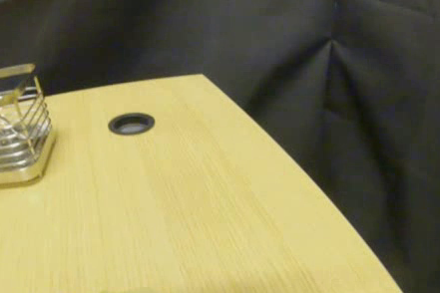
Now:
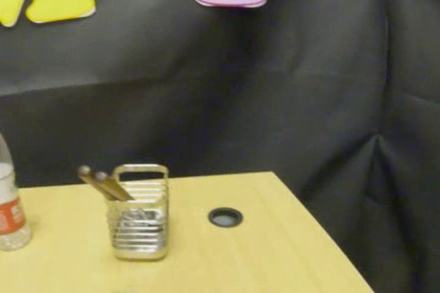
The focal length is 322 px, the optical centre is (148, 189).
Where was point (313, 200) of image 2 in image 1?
[263, 114]
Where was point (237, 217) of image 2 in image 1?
[147, 123]
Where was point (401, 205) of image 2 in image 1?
[370, 118]
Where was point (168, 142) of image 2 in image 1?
[77, 56]
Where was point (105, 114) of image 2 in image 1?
[2, 37]
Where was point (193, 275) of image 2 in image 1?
[70, 199]
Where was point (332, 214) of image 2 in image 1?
[287, 130]
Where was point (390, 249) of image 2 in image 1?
[362, 171]
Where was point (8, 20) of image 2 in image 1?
out of view
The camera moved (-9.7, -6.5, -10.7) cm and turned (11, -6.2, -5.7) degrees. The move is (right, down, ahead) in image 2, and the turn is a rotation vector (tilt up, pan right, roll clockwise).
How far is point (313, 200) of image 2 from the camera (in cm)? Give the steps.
Match in image 1: (263, 114)
Lens distortion: too large to triangulate
Estimated depth ≈ 81.0 cm
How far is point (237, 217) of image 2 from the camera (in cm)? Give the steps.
Match in image 1: (147, 123)
Lens distortion: too large to triangulate
Estimated depth ≈ 49.5 cm
